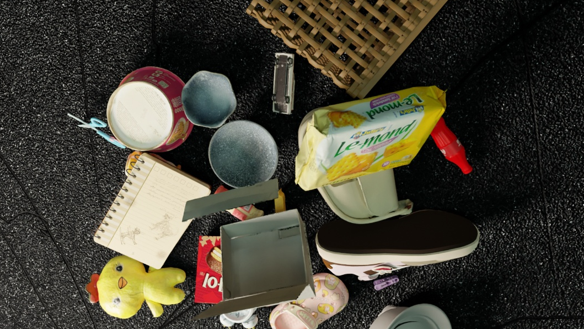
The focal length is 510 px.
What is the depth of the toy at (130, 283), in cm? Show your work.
Opposite edges: (91, 276), (184, 298)
Real span parallel to the image plane ≈ 20.8 cm
Span in the image = √((184 − 91)² + (298 − 276)²) = 96 px
Distance = focal length × real span ÷ span in the image = 510 × 20.8 ÷ 96 = 110.5 cm
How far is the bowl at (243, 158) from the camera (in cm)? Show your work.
Opposite edges: (208, 154), (278, 154)
Real span parallel to the image plane ≈ 13.7 cm
Span in the image = 278 − 208 = 70 px
Distance = focal length × real span ÷ span in the image = 510 × 13.7 ÷ 70 = 99.8 cm
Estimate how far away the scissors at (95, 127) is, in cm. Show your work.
Opposite edges: (67, 115), (125, 145)
Real span parallel to the image plane ≈ 13.4 cm
Span in the image = √((125 − 67)² + (145 − 115)²) = 65 px
Distance = focal length × real span ÷ span in the image = 510 × 13.4 ÷ 65 = 105.1 cm
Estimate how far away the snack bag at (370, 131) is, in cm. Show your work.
Opposite edges: (298, 152), (444, 112)
Real span parallel to the image plane ≈ 24.2 cm
Span in the image = √((444 − 298)² + (152 − 112)²) = 151 px
Distance = focal length × real span ÷ span in the image = 510 × 24.2 ÷ 151 = 81.7 cm
